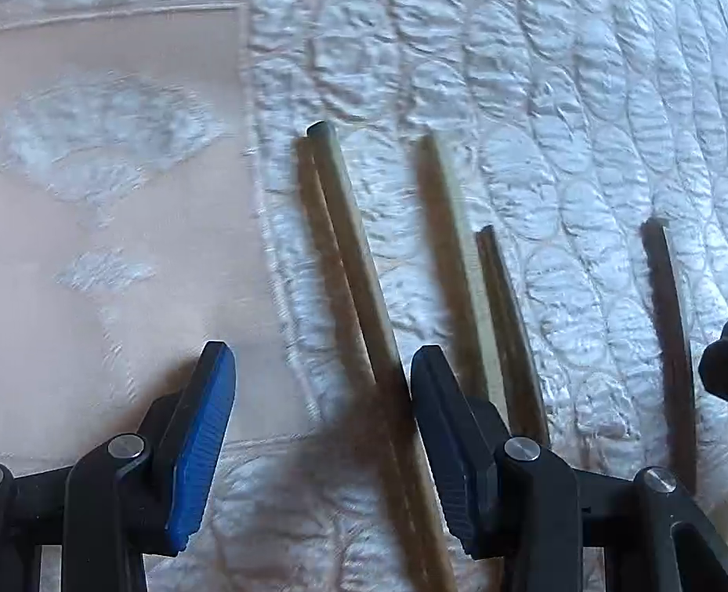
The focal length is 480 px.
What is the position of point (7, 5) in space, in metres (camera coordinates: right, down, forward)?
(-0.109, -0.087, 0.098)

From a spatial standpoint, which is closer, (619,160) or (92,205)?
(92,205)

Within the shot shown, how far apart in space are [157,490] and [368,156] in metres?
0.115

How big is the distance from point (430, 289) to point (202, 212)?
7.1 cm

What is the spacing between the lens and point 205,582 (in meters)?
0.107

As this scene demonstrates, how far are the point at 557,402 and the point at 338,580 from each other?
8.6 centimetres

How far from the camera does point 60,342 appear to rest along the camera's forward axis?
113 millimetres

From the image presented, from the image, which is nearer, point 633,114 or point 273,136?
point 273,136

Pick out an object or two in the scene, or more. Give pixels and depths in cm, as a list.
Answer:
- pale chopstick (360, 265): 14.0 cm
- thin dark utensil (508, 328): 14.9 cm
- quilted satin cloth (563, 45): 16.6 cm

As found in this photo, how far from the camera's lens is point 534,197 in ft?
0.544

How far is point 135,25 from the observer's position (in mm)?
117

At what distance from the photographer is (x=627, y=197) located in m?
0.179

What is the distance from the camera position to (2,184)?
11.5 centimetres

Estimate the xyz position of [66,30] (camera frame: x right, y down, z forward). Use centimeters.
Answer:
(-8.9, -7.9, 10.9)

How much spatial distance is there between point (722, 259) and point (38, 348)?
10.97 inches

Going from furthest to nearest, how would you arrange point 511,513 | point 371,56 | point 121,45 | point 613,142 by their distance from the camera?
point 613,142
point 371,56
point 121,45
point 511,513

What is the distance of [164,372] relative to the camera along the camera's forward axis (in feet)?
0.392

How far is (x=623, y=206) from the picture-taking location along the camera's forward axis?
0.582ft
